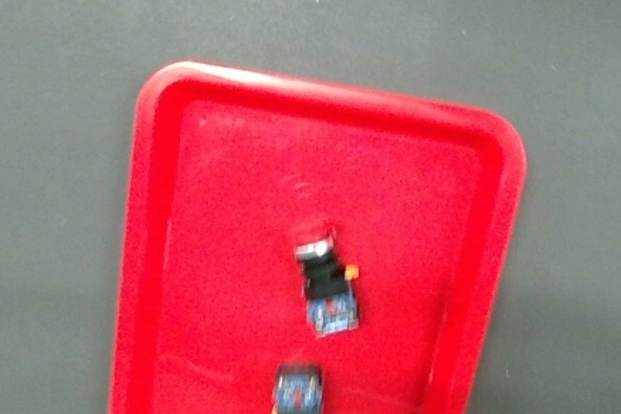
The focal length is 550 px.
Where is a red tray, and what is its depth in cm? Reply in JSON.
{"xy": [223, 267], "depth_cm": 42.3}
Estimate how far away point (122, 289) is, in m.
0.409
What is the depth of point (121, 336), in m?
0.417
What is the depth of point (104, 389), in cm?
45.3
